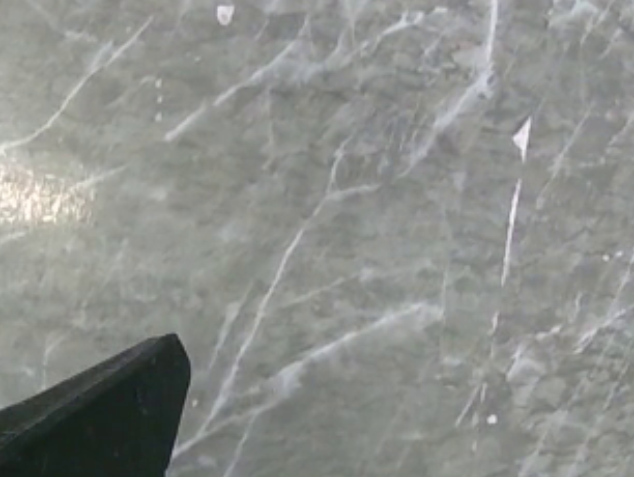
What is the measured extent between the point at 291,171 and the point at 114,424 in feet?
0.991

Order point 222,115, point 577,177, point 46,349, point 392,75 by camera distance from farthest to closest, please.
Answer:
1. point 577,177
2. point 392,75
3. point 222,115
4. point 46,349

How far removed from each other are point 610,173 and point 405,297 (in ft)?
0.510

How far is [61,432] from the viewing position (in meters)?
0.108

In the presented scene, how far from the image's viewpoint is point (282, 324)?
0.415 metres

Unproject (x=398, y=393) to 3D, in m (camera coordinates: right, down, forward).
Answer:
(0.044, 0.083, 0.433)

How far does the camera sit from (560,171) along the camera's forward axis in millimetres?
467

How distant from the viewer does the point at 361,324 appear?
42.8 cm

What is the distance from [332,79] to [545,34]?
137mm

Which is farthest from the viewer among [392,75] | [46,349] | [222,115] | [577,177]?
[577,177]

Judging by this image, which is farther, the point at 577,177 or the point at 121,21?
the point at 577,177

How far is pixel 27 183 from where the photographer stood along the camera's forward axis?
0.383 m

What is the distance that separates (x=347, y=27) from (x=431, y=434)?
222 millimetres

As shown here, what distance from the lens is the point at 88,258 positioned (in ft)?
1.278

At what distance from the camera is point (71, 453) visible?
0.362ft

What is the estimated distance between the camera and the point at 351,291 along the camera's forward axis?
42.6 centimetres

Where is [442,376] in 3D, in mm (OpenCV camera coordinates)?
(69, 76, 440)

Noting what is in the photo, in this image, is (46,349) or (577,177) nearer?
(46,349)

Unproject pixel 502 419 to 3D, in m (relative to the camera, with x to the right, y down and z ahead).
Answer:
(0.105, 0.104, 0.451)

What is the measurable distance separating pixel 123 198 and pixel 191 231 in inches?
1.36

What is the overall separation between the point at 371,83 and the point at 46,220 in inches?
6.84

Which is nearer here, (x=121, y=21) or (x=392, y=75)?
(x=121, y=21)

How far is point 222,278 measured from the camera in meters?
0.407
